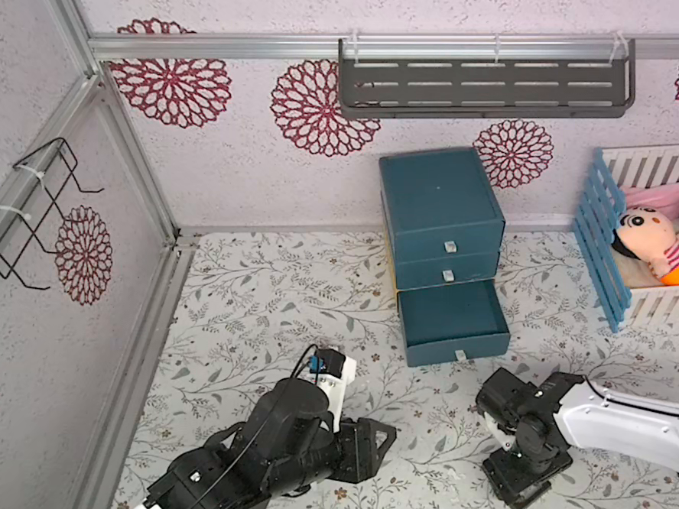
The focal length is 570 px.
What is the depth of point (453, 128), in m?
1.104
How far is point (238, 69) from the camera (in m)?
0.996
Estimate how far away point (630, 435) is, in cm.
56.5
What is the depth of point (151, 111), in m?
1.063
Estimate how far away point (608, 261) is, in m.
1.092
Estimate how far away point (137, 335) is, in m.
1.128
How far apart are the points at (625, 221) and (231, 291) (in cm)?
77.1
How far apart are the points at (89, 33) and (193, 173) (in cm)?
31.0
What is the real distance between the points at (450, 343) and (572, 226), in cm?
44.2
